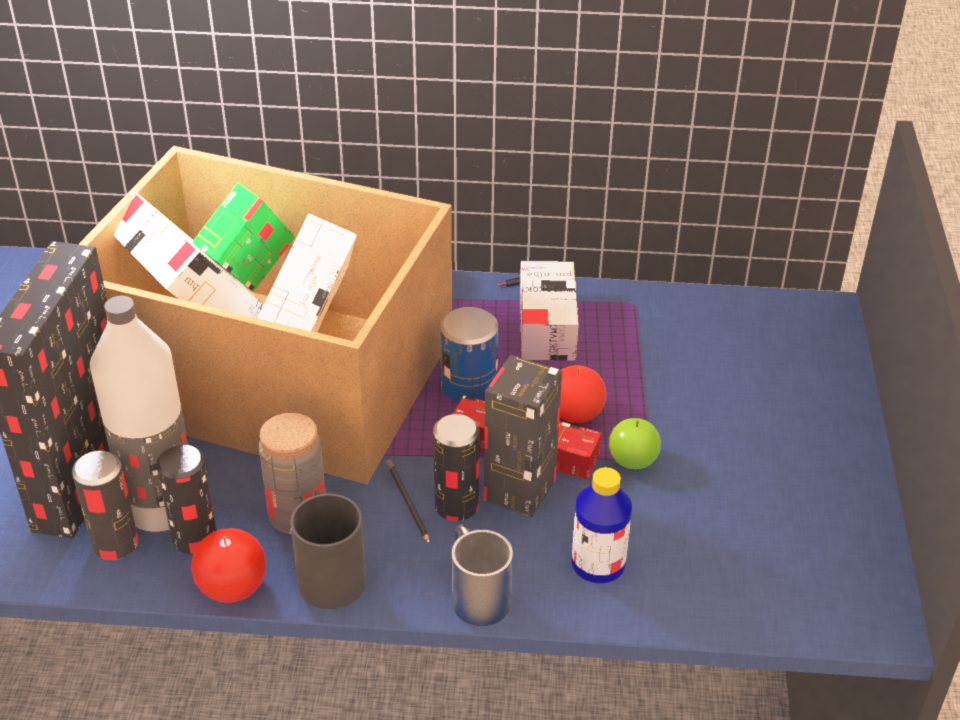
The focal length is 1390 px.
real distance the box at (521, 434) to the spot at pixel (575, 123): 65 centimetres
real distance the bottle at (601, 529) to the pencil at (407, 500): 27 centimetres
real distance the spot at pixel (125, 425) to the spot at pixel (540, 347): 59 centimetres
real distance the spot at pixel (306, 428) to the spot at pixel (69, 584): 33 centimetres
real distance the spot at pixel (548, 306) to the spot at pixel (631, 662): 84 centimetres
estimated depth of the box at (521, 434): 158 centimetres
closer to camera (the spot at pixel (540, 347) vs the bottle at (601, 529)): the bottle at (601, 529)
